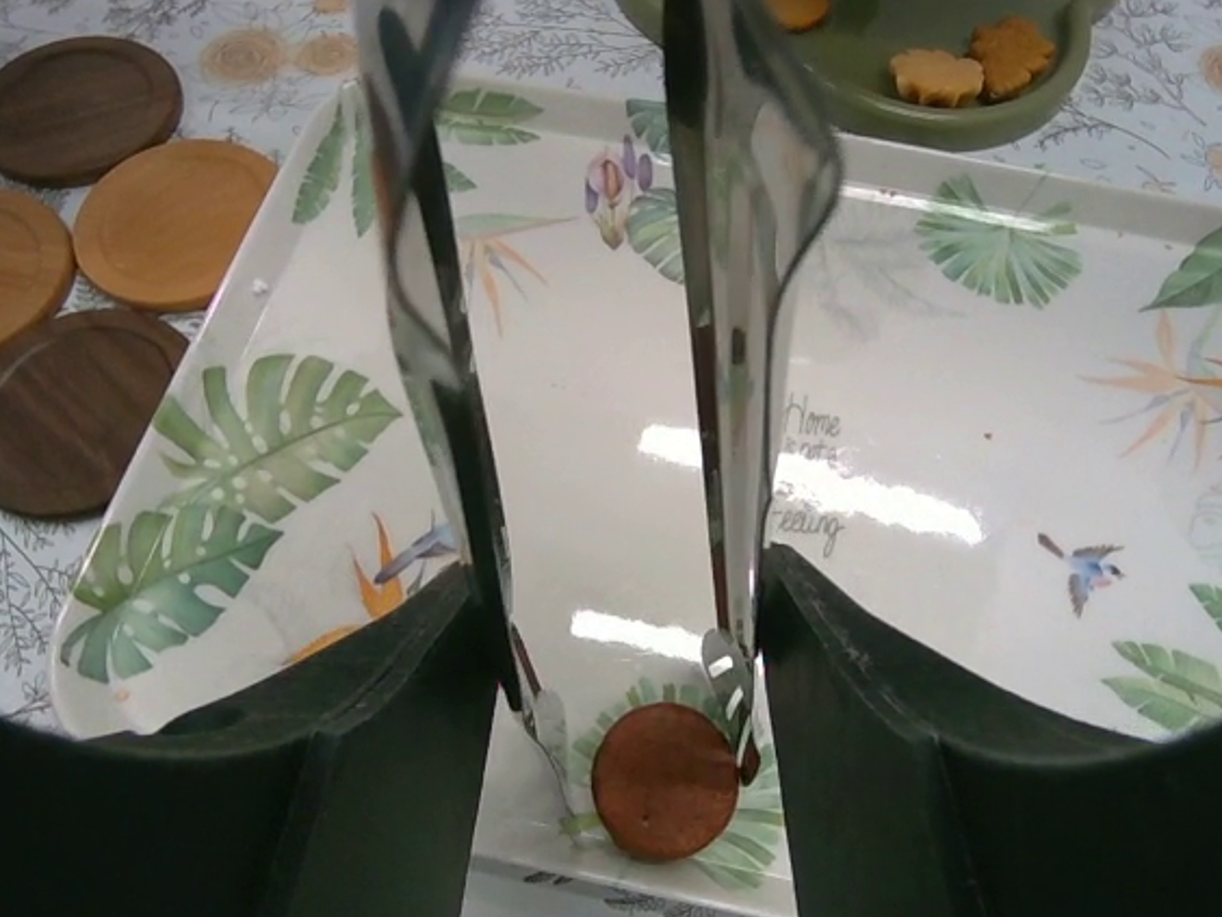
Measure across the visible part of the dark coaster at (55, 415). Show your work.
Actual size ≈ 8.4 cm
Edges: (7, 509), (106, 311)
Apparent size = √((106 − 7)² + (509 − 311)²) = 221 px
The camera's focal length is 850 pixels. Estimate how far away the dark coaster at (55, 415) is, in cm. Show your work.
Distance = focal length × actual size ÷ apparent size = 850 × 8.4 ÷ 221 = 32.3 cm
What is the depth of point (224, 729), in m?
0.072
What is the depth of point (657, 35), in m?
0.419
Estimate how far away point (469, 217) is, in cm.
36.3
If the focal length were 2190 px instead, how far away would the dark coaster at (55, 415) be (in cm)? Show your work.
Distance = focal length × actual size ÷ apparent size = 2190 × 8.4 ÷ 221 = 83.2 cm
